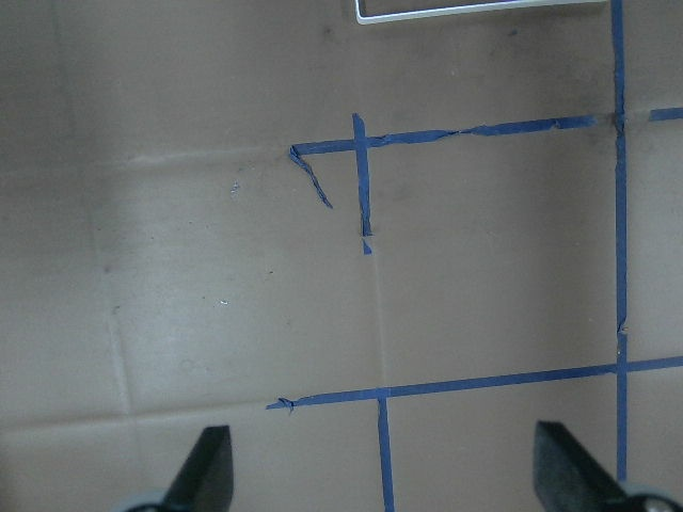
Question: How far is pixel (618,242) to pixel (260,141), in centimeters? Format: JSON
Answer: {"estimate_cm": 34.8}

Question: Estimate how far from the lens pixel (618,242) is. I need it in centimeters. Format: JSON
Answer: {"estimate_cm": 47.1}

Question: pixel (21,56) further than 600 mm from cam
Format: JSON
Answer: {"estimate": false}

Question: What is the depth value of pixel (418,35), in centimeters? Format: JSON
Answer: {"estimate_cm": 43.6}

